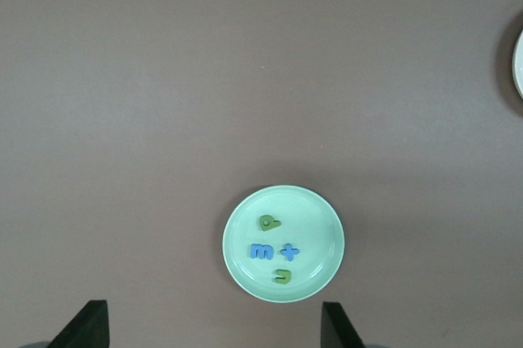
Q: What's the actual width across the green plate located at column 283, row 243 (centimeters)? A rough figure will do.
A: 20 centimetres
